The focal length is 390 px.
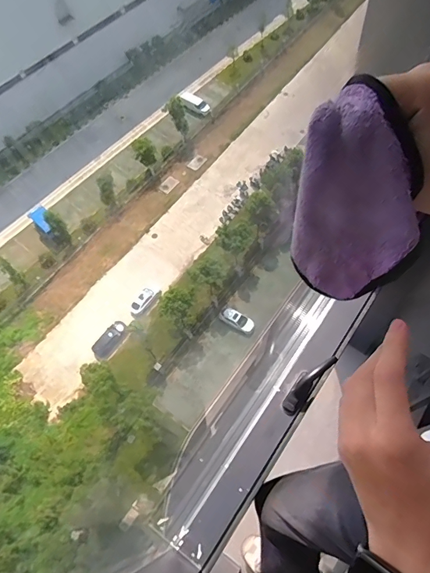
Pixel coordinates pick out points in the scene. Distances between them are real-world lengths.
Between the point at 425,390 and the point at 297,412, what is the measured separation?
28.34 inches

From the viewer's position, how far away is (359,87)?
8.43 inches

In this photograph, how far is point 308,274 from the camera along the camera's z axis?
0.981 ft

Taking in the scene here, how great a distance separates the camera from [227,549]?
1.188 metres

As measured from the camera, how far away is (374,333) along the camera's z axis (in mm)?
1467

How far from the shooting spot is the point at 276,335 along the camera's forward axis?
820 millimetres

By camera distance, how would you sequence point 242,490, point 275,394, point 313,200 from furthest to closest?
point 275,394 → point 242,490 → point 313,200

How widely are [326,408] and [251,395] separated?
2.254 feet

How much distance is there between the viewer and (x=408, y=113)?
0.717 ft

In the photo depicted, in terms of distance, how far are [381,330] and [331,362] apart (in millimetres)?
774

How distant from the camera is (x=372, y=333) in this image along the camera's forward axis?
4.831 feet

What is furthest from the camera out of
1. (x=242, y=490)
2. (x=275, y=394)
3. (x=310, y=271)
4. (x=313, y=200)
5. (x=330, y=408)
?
(x=330, y=408)

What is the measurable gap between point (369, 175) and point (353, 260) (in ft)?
0.225

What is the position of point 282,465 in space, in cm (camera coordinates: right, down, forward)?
(23.9, 61.1, 130.9)

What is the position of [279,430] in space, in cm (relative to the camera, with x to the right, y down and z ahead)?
(13.1, 28.5, 75.7)

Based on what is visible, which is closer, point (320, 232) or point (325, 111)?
point (325, 111)

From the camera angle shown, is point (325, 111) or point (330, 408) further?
point (330, 408)

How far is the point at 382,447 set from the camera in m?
0.221

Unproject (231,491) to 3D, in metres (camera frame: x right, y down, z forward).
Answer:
(0.035, 0.378, 0.715)

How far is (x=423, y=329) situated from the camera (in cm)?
125.8

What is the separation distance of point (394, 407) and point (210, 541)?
60.8cm

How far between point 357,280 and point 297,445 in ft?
3.968

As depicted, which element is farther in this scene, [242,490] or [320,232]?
[242,490]
